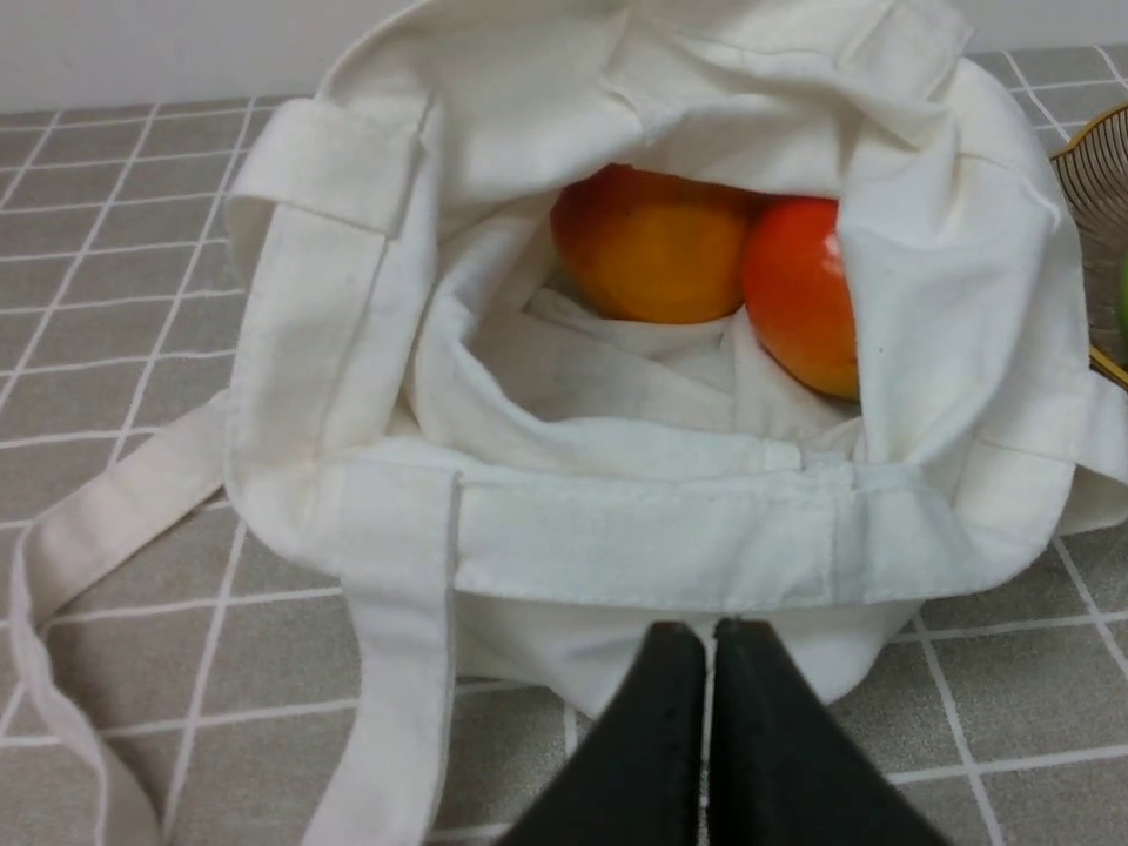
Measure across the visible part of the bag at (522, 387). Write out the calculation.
True size ≈ 28.3 cm
Endpoints: (15, 564), (1064, 199)
Apparent size = sqrt((1064 - 15)^2 + (564 - 199)^2) = 1111 px
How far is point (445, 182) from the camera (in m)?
0.252
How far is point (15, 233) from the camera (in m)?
0.436
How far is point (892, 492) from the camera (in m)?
0.217
